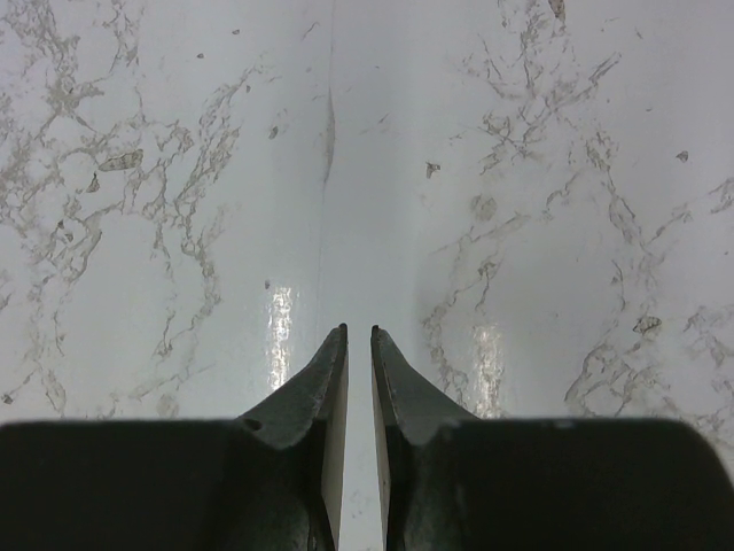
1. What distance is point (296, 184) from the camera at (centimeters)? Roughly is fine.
23 cm
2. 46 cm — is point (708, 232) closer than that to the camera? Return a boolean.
true
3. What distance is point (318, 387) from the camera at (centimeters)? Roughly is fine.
10 cm
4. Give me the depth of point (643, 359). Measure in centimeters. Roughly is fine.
21 cm
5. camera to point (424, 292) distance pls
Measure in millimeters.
224 mm
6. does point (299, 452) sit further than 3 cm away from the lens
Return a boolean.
true
